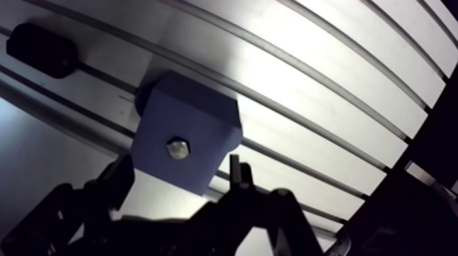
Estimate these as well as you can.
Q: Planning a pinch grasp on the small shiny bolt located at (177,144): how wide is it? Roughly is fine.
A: 2 cm
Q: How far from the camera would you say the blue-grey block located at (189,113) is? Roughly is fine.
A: 20 cm
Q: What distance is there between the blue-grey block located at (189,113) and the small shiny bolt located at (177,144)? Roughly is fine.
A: 3 cm
